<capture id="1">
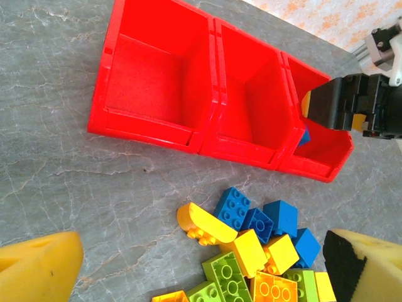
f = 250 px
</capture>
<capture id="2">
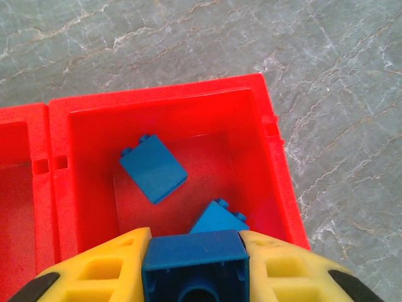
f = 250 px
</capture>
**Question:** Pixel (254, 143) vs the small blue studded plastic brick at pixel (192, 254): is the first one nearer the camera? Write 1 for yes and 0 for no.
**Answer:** 0

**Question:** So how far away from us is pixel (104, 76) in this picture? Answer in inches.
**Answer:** Approximately 8.6 inches.

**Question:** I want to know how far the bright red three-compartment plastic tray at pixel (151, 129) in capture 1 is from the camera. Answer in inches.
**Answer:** Approximately 9.9 inches.

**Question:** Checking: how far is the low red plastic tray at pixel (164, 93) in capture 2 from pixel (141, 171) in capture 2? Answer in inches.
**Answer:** Approximately 2.4 inches.

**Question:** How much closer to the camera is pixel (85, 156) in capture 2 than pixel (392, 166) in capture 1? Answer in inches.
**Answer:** 17.7 inches.

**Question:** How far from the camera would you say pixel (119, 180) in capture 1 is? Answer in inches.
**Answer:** Approximately 10.2 inches.

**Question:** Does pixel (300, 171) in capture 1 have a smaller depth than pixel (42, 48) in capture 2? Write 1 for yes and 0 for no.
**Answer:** 0

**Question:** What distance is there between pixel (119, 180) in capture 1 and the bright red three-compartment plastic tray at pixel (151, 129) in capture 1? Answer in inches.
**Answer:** Approximately 2.5 inches.

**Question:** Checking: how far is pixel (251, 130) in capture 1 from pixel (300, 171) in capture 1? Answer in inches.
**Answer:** Approximately 3.7 inches.

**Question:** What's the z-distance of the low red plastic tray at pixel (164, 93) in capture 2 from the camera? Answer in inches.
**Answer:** Approximately 5.3 inches.

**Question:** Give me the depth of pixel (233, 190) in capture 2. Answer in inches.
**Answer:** Approximately 8.0 inches.

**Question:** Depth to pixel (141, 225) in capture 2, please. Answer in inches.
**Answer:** Approximately 7.5 inches.

